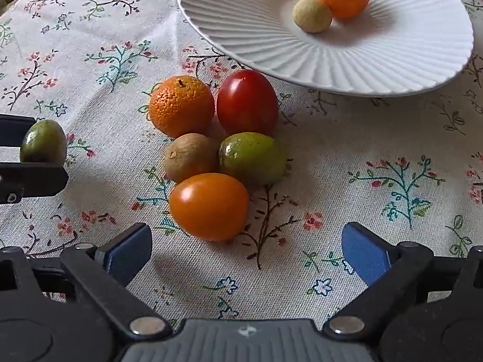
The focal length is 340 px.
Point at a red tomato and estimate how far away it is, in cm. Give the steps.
Position in the image: (247, 102)
Opposite edges: (215, 101), (278, 102)
Size in the image = sqrt((278 - 215)^2 + (102 - 101)^2) = 63 px
Physical size: about 3.3 cm
Depth = focal length * physical size / size in the image = 340 * 3.3 / 63 = 17.8 cm
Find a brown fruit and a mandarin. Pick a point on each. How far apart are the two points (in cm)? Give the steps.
Brown fruit: pixel (190, 156), depth: about 16.2 cm
Mandarin: pixel (181, 106), depth: about 16.8 cm
Difference in the image plane: about 2.6 cm
Depth difference = 16.8 - 16.2 = 0.6 cm
Distance = sqrt(difference in the image plane^2 + depth difference^2) = sqrt(2.6^2 + 0.6^2) = 2.7 cm
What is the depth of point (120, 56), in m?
0.221
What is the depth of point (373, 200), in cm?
17.0
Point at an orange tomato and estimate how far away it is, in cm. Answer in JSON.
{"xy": [209, 205], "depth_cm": 14.5}
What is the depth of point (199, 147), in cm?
16.3
